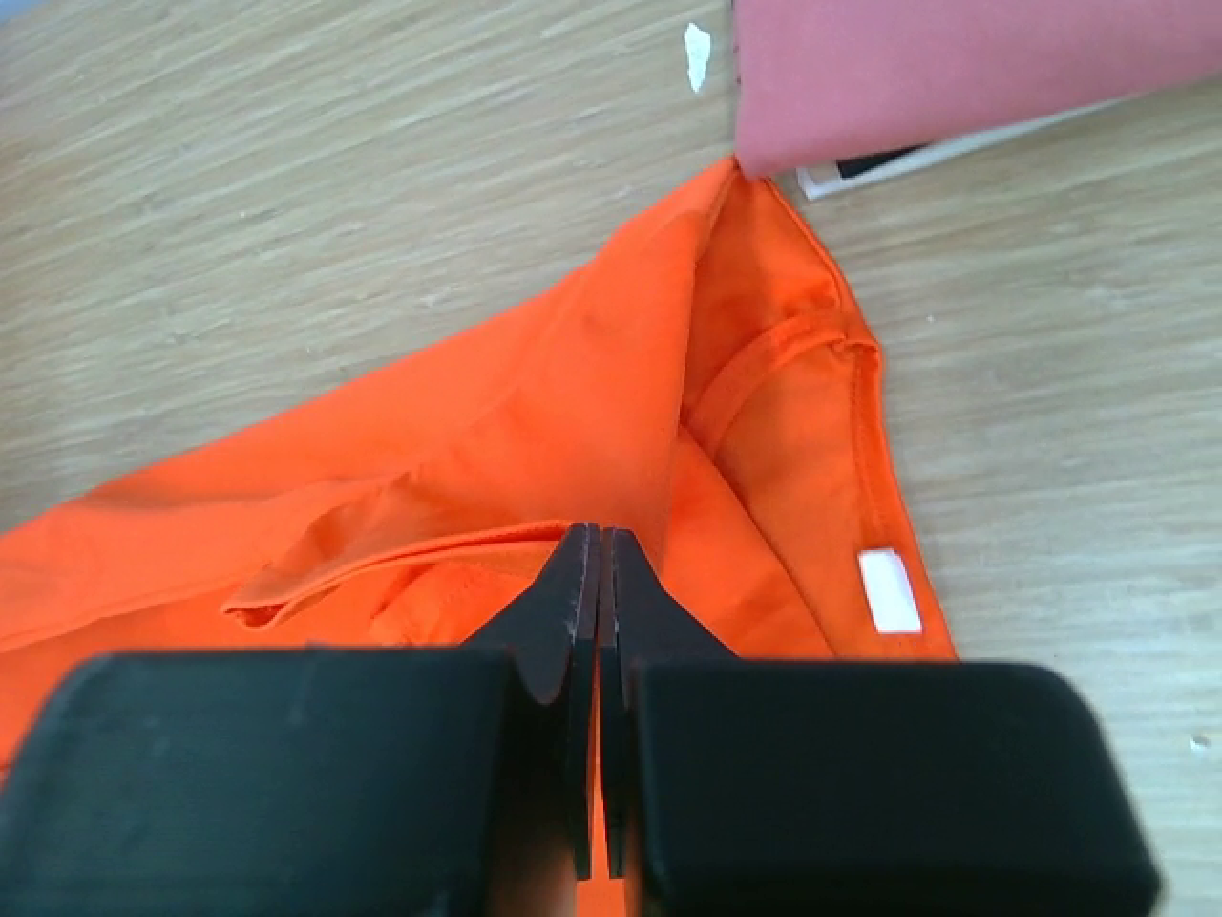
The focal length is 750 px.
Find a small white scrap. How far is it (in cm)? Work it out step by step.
Position in the image: (884, 577)
Opposite edges: (877, 551), (900, 632)
Size in the image = sqrt((900 - 877)**2 + (632 - 551)**2) = 84 px
Real size ~ 2.6 cm
Distance = focal length * real size / size in the image = 750 * 2.6 / 84 = 23.2 cm
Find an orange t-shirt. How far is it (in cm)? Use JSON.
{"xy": [417, 453], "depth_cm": 30.8}
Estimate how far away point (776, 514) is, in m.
0.26
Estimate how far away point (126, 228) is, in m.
0.41
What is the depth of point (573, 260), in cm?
30.6
